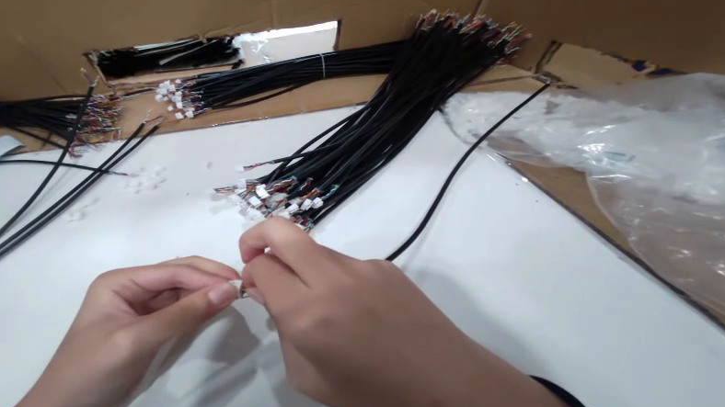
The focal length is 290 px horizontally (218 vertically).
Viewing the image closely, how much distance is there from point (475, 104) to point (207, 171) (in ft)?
1.144

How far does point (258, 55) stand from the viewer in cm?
49.7

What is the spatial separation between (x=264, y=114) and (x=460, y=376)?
1.244ft

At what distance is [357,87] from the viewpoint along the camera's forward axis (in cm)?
44.3

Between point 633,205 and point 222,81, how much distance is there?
0.460 metres

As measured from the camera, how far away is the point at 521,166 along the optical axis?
362mm

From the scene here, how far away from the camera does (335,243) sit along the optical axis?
10.63 inches

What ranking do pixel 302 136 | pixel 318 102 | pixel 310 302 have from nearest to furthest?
pixel 310 302 → pixel 302 136 → pixel 318 102

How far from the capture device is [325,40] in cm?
59.1

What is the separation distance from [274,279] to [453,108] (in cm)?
37.8

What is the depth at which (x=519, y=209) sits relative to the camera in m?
0.326

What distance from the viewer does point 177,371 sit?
186 millimetres

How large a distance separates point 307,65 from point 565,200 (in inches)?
14.78

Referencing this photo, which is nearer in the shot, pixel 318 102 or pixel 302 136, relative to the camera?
pixel 302 136

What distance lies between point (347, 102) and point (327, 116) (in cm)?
4.9

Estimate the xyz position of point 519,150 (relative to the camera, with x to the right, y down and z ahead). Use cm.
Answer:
(15.4, -7.6, 36.2)

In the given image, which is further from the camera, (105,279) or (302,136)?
(302,136)

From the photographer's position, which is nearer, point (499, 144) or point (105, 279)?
point (105, 279)

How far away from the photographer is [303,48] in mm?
553

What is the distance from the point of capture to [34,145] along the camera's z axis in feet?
0.893

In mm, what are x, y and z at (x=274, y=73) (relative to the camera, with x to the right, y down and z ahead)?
(-125, -256, 390)

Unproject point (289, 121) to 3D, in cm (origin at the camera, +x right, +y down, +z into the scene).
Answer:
(-9.6, -14.6, 37.1)

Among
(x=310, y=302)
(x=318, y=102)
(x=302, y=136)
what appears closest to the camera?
(x=310, y=302)
